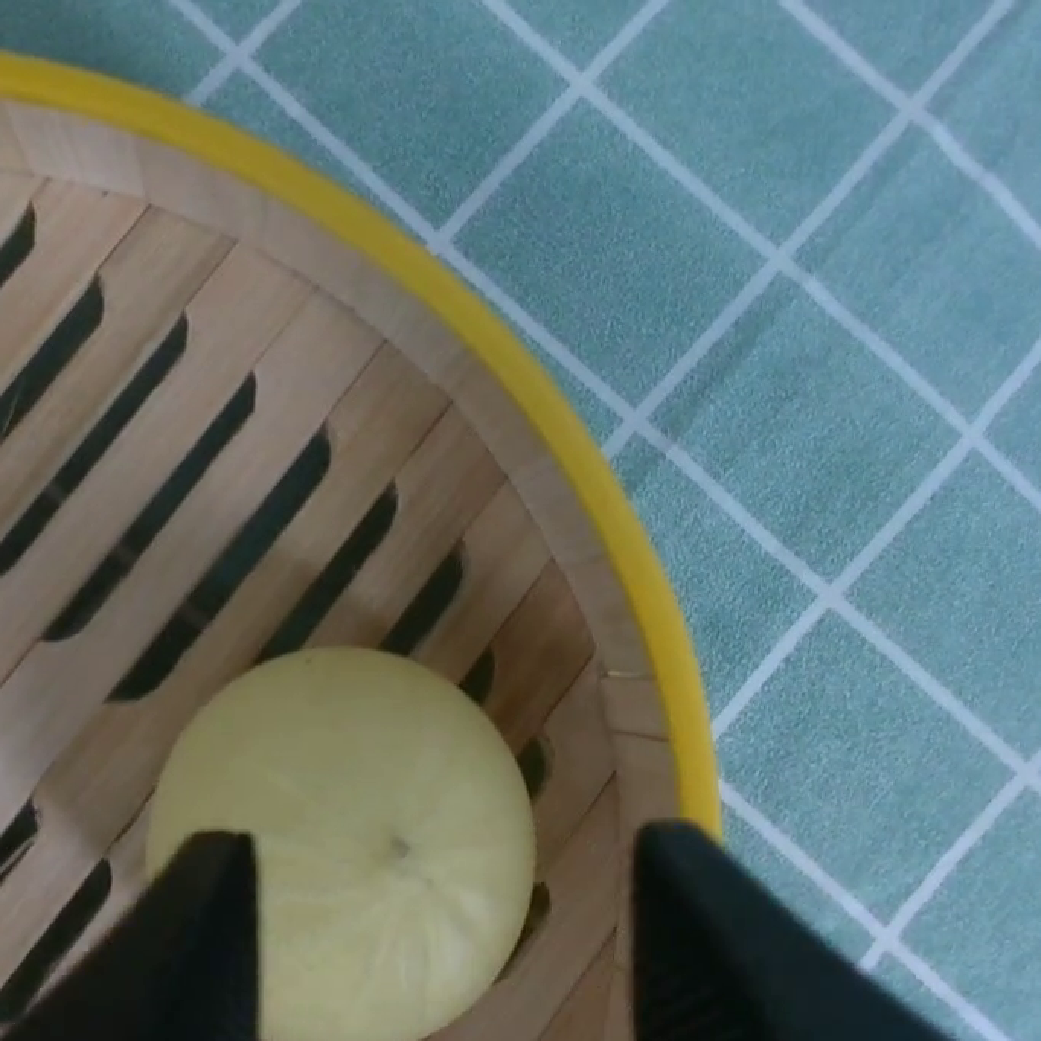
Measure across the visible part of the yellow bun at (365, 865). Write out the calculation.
Actual size: about 5.3 cm
Endpoints: (234, 679), (467, 1009)
Size in the image = sqrt((467 - 234)^2 + (1009 - 679)^2) = 404 px
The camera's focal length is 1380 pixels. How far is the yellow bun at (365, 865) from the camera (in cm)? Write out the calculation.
Distance = focal length * actual size / size in the image = 1380 * 5.3 / 404 = 18.1 cm
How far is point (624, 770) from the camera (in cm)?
21.1
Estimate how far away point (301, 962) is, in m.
0.173
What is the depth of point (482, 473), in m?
0.218
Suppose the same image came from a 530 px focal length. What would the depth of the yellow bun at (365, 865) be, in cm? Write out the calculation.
Distance = focal length * actual size / size in the image = 530 * 5.3 / 404 = 7.0 cm
